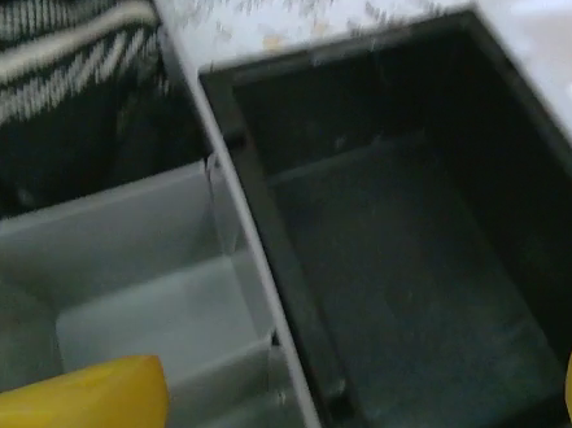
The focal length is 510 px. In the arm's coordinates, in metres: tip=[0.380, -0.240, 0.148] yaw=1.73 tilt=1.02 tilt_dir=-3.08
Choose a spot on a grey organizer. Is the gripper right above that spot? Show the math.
Grey organizer: at (104, 293)
Where the gripper would land: (339, 412)
Offset right in the image ~ -0.091 m
Offset up in the image ~ 0.054 m
Image right, in the arm's axes = (cos(yaw), sin(yaw)) = (cos(1.73), sin(1.73)) = (-0.159, 0.987)
Image up, in the arm's axes = (-sin(yaw), cos(yaw)) = (-0.987, -0.159)
Move = offset right * image right + offset up * image up = -0.091 * (-0.159, 0.987) + 0.054 * (-0.987, -0.159) = (-0.039, -0.098) m
Goal = tip + move = (0.380, -0.240) + (-0.039, -0.098) = (0.341, -0.338) m
Distance to move = sqrt((-0.039)**2 + (-0.098)**2) = 0.105 m
Lined up (within 0.02 m)? 0.105 >= 0.02, so no
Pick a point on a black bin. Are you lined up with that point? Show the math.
Black bin: at (442, 267)
Where the gripper would land: (339, 412)
Offset right in the image ~ 0.055 m
Offset up in the image ~ 0.074 m
Image right, in the arm's axes = (cos(yaw), sin(yaw)) = (cos(1.73), sin(1.73)) = (-0.159, 0.987)
Image up, in the arm's axes = (-sin(yaw), cos(yaw)) = (-0.987, -0.159)
Move = offset right * image right + offset up * image up = 0.055 * (-0.159, 0.987) + 0.074 * (-0.987, -0.159) = (-0.082, 0.043) m
Goal = tip + move = (0.380, -0.240) + (-0.082, 0.043) = (0.298, -0.197) m
Distance to move = sqrt((-0.082)**2 + 0.043**2) = 0.093 m
Lined up (within 0.02 m)? 0.093 >= 0.02, so no
